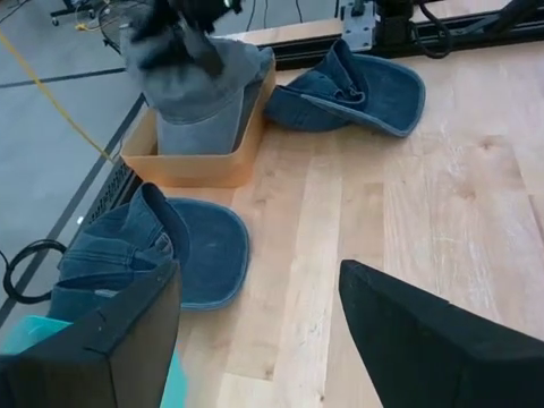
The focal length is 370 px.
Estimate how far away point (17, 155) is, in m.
2.539
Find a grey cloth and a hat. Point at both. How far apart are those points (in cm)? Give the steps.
Grey cloth: at (200, 103), depth ≈ 49.2 cm
Hat: at (358, 90), depth ≈ 53.3 cm
Gap across the image ≈ 23.1 cm
Depth gap = 53.3 - 49.2 = 4.1 cm
Total distance = √(gap across the image² + depth gap²) = √(23.1² + 4.1²) = 23.5 cm
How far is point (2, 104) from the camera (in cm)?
318.8
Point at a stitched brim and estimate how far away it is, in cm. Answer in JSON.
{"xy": [214, 271], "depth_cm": 41.8}
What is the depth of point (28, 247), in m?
1.440
